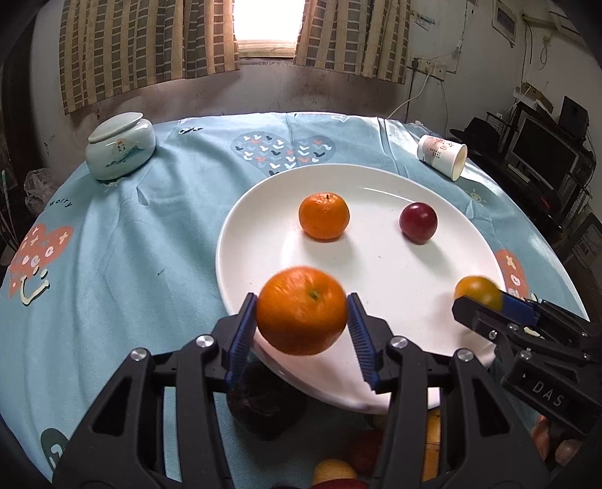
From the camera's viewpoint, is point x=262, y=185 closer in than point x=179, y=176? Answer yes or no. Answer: Yes.
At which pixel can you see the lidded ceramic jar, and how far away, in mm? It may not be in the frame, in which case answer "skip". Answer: x=120, y=146, 249 mm
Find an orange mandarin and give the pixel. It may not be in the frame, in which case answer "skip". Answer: x=301, y=310
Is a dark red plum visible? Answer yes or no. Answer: Yes.
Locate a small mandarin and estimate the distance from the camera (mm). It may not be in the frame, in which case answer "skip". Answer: x=324, y=216, 192 mm
